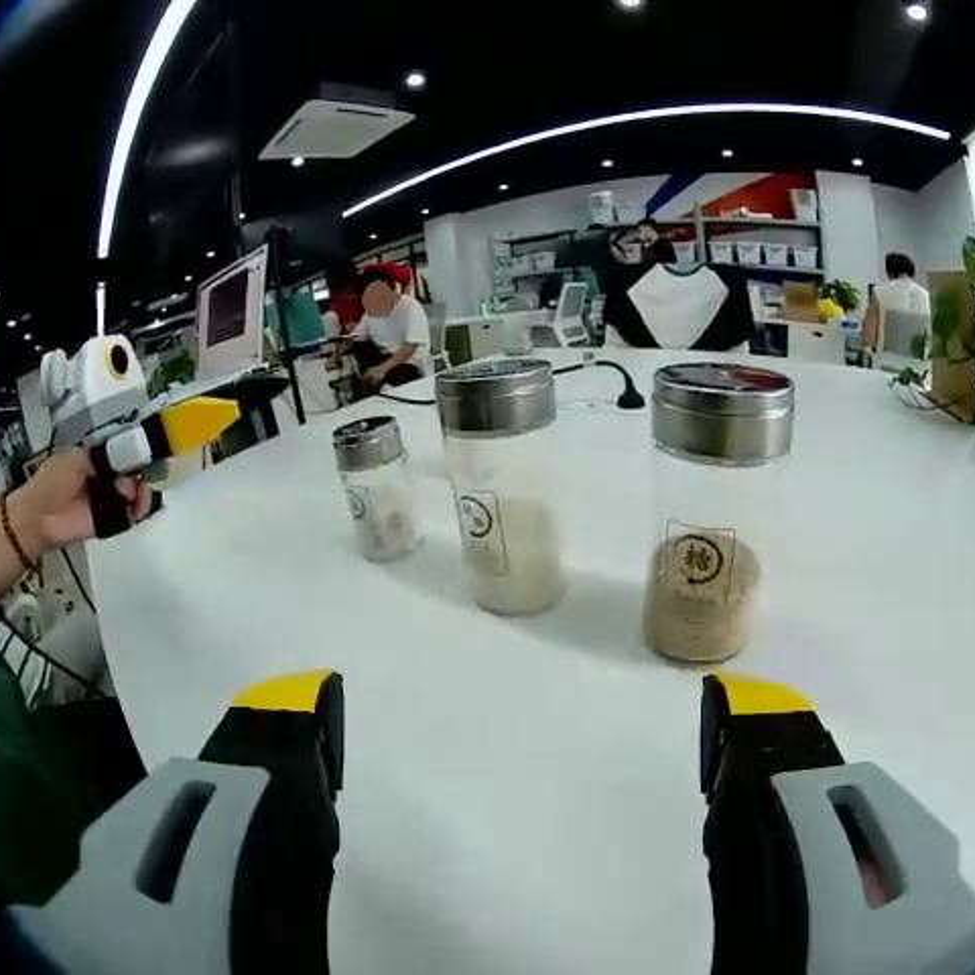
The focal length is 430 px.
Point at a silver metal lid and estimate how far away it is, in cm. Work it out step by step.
Location: (482, 397)
Opposite edges: (437, 405), (552, 393)
Size in the image = sqrt((552 - 437)**2 + (405 - 393)**2) = 116 px
Real size ~ 4.9 cm
Distance from the camera = focal length * real size / size in the image = 430 * 4.9 / 116 = 18.2 cm
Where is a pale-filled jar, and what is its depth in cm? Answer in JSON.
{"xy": [722, 415], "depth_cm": 12.1}
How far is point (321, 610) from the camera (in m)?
0.230
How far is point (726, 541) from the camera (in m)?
0.138
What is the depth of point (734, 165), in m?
3.474
